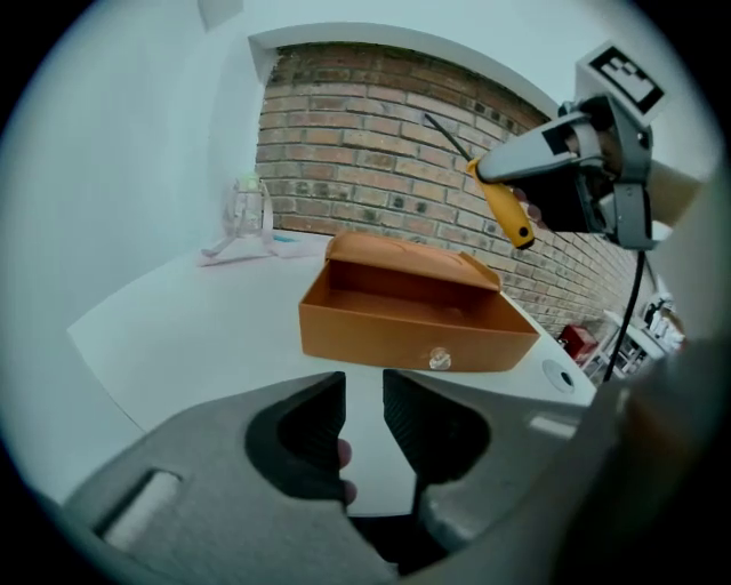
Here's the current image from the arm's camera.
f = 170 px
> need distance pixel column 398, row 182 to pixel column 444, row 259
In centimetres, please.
36.8 cm.
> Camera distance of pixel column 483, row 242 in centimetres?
57.2 cm.
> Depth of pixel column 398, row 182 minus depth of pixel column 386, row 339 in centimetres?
36.0 cm.
